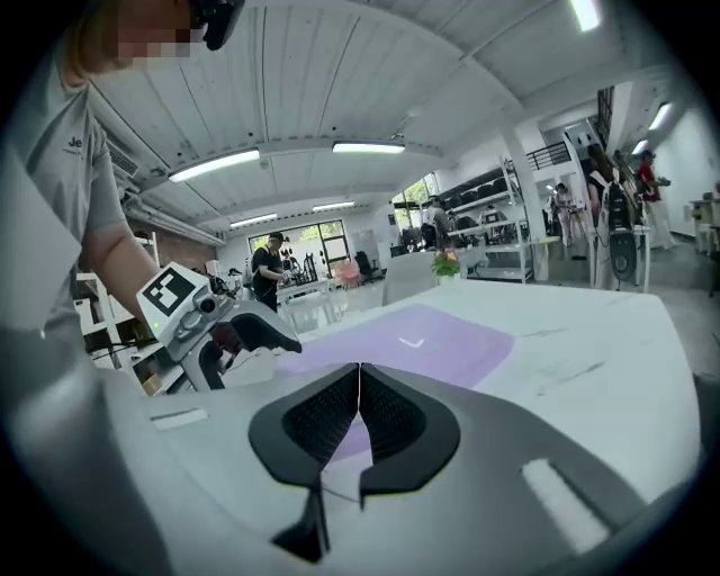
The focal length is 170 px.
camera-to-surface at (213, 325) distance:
16 centimetres
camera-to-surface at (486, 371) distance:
18 centimetres
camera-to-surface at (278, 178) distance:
299 centimetres
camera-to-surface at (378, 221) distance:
538 centimetres
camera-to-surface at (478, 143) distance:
237 centimetres
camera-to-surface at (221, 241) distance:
428 centimetres
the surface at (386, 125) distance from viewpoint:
216 centimetres
